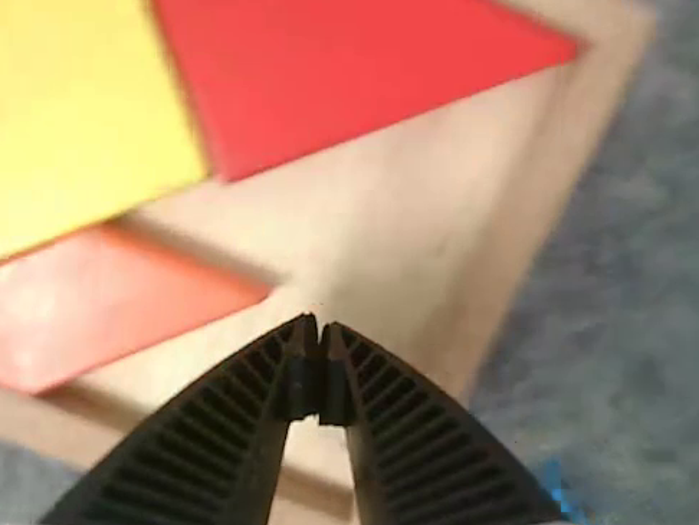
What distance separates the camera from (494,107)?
0.124 meters

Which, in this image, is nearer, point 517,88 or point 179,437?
point 179,437

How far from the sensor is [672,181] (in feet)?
0.424

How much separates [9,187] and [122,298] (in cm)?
2.8

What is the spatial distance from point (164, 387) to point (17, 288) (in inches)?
1.32

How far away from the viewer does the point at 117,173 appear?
117mm

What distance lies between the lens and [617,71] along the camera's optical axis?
0.116 metres

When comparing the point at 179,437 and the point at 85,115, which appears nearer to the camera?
the point at 179,437

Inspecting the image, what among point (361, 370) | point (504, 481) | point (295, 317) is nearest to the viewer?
point (504, 481)

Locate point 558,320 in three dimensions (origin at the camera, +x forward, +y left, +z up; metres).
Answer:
(0.135, -0.044, -0.012)

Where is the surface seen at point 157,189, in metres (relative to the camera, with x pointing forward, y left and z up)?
(0.118, 0.035, 0.013)

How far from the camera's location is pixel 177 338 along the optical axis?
0.131 metres

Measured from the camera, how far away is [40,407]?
12.6 cm

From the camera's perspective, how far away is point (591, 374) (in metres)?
0.138

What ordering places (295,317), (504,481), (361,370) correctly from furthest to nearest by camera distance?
(295,317)
(361,370)
(504,481)

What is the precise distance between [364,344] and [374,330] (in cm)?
1.9

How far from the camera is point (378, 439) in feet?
0.312

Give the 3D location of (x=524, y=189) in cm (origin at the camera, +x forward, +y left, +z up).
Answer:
(11.9, -3.3, 1.4)

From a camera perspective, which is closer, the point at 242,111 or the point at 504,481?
the point at 504,481

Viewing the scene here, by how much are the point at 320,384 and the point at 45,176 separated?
0.203 feet

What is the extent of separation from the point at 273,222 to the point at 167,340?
0.101 ft

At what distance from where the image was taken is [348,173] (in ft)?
0.413

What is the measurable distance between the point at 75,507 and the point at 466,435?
51 mm
